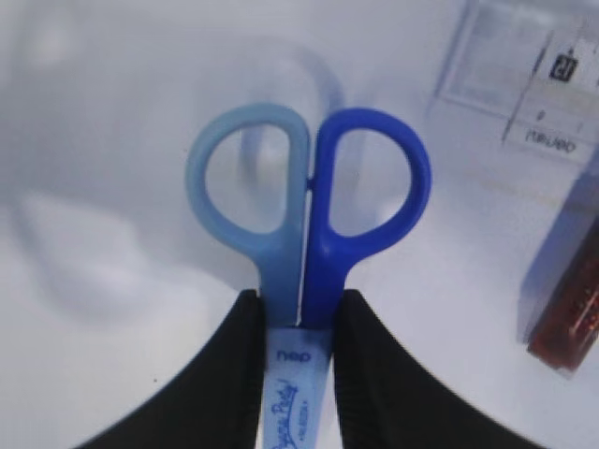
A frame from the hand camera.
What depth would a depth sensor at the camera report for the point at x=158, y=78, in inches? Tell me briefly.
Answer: 4.5 inches or so.
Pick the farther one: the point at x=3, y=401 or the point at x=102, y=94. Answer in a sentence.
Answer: The point at x=3, y=401 is more distant.
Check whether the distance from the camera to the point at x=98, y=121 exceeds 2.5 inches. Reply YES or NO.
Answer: YES
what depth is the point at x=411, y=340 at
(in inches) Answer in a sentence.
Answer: It's roughly 5.8 inches from the lens.
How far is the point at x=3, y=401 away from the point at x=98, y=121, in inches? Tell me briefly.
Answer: Close to 4.2 inches.
